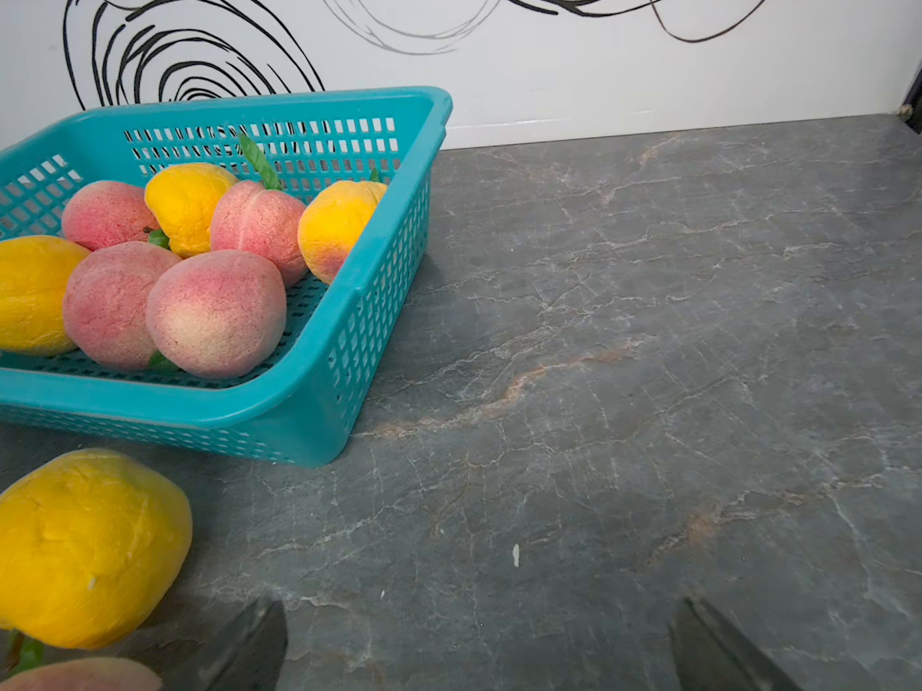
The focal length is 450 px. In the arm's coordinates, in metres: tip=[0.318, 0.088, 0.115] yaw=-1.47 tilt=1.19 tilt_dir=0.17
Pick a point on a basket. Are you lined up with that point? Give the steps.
Basket: pixel (241, 412)
Where the gripper would land if lowered vertically: (537, 652)
Error right in the picture ≈ -0.087 m
Error up in the picture ≈ 0.050 m
Picture right, in the arm's axes = (cos(yaw), sin(yaw)) = (cos(-1.47), sin(-1.47)) = (0.101, -0.995)
Picture up, in the arm's axes = (-sin(yaw), cos(yaw)) = (0.995, 0.101)
Move = error right · picture right + error up · picture up = -0.087 · (0.101, -0.995) + 0.050 · (0.995, 0.101) = (0.041, 0.092) m
Goal = tip + move = (0.318, 0.088) + (0.041, 0.092) = (0.359, 0.180) m
Length of the move = √(0.041² + 0.092²) = 0.101 m
Lined up (within 0.02 m)? 0.101 ≥ 0.02, so no
